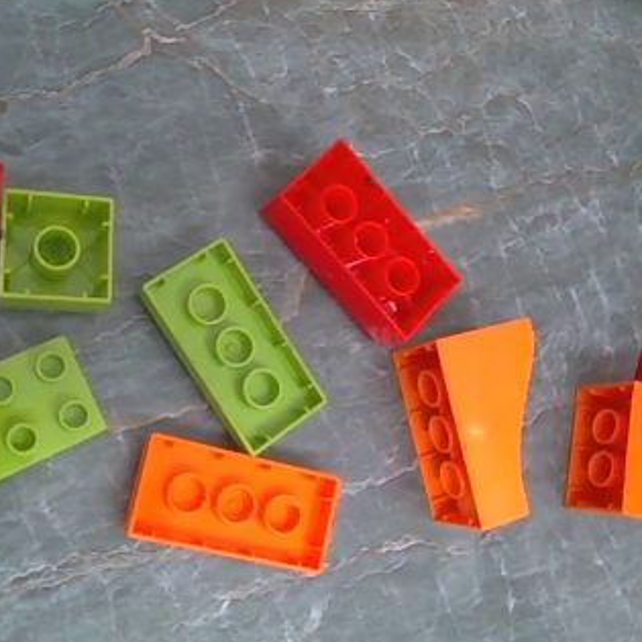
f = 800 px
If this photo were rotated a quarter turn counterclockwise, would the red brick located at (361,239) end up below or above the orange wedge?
below
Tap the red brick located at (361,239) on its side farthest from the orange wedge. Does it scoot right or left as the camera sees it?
right
